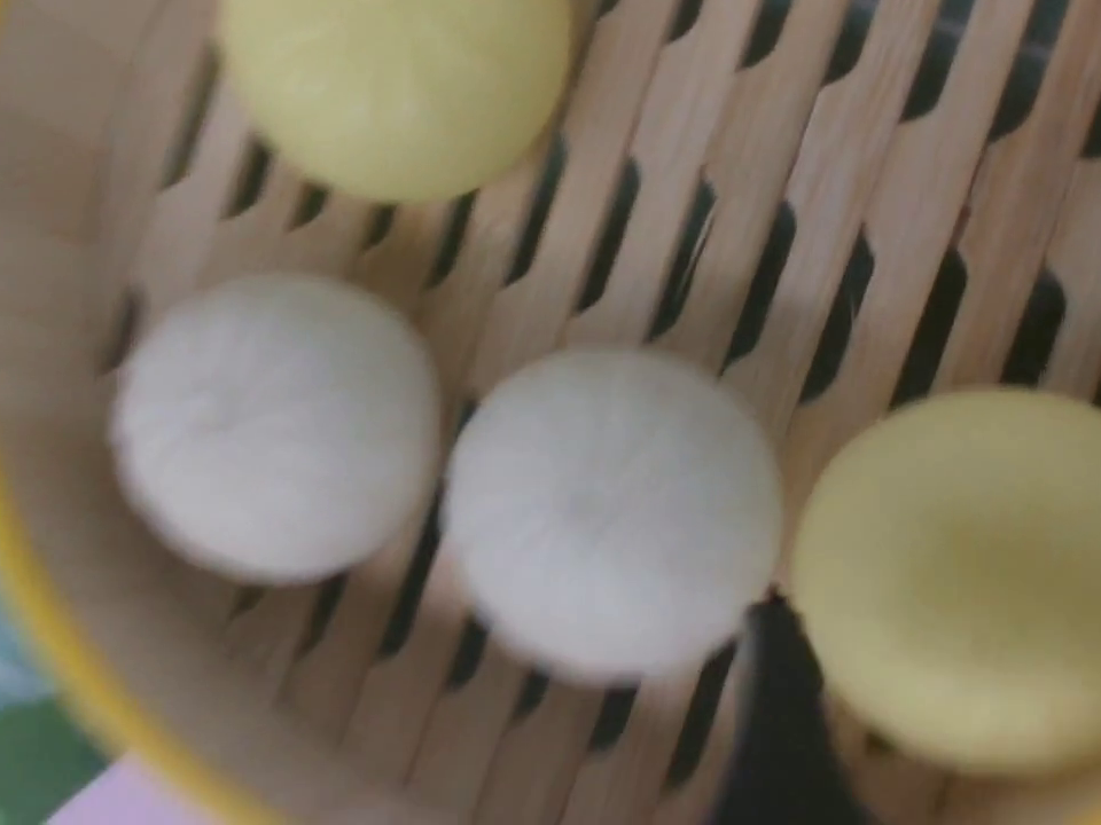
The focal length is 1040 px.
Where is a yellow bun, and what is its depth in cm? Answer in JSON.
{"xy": [1000, 542], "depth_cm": 13.0}
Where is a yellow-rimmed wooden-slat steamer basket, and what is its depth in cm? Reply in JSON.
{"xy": [765, 215], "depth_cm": 17.4}
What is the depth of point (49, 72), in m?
0.178
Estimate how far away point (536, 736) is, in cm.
17.8
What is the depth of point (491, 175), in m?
0.172
